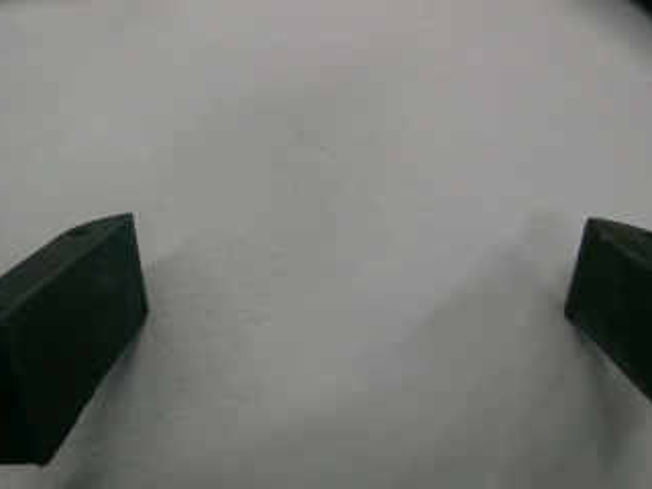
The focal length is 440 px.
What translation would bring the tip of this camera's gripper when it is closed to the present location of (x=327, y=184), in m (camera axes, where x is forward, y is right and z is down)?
(0.003, -0.005, -0.010)

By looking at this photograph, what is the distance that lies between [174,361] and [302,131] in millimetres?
65

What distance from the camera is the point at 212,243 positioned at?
104mm

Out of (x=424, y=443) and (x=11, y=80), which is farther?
(x=11, y=80)

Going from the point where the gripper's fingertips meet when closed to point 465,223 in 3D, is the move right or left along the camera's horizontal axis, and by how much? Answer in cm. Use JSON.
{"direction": "right", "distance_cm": 2.9}

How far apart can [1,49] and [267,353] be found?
118mm

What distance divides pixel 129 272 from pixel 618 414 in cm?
10.2

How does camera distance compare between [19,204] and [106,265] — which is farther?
[19,204]

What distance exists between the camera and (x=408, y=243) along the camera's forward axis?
0.345 ft

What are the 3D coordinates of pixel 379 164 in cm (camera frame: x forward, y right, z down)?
(11.4, 1.4, -2.1)

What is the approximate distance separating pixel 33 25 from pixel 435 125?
0.121 meters

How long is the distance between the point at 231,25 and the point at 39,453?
0.119 metres

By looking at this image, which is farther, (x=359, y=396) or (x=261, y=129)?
(x=261, y=129)

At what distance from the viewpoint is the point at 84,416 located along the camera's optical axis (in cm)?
8.8

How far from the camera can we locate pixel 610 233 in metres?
0.075

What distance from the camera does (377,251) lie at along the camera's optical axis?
4.09 inches

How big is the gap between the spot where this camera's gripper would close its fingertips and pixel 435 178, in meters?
0.026

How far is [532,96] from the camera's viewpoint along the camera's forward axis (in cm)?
12.4

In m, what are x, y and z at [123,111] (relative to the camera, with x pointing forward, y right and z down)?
(0.119, -0.054, -0.036)

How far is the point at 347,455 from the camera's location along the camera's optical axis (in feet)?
0.283

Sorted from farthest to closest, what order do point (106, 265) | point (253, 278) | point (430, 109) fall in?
1. point (430, 109)
2. point (253, 278)
3. point (106, 265)

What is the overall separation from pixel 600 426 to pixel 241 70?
12.3 cm

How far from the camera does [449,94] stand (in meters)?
0.124

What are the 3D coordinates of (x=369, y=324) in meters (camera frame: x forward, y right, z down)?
(0.097, 0.010, 0.018)

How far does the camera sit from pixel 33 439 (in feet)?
0.194

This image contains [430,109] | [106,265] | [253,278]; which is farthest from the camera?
[430,109]

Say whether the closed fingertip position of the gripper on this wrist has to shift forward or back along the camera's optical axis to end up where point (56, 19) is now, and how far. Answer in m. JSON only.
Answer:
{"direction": "forward", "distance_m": 0.024}
